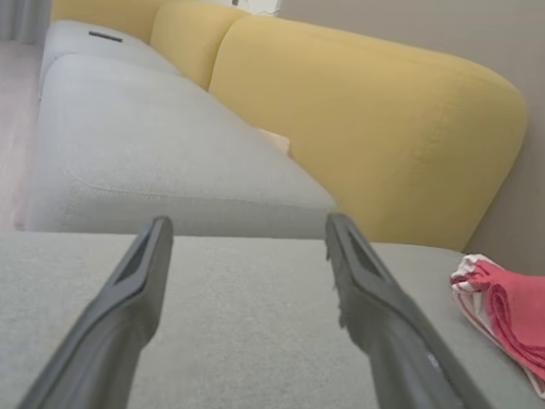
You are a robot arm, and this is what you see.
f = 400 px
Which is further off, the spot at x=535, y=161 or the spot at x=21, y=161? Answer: the spot at x=21, y=161
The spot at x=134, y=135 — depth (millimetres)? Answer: approximately 717 millimetres
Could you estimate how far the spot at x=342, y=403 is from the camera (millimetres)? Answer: approximately 285 millimetres
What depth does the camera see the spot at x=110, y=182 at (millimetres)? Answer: approximately 584 millimetres
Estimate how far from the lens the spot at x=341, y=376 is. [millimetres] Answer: approximately 308 millimetres
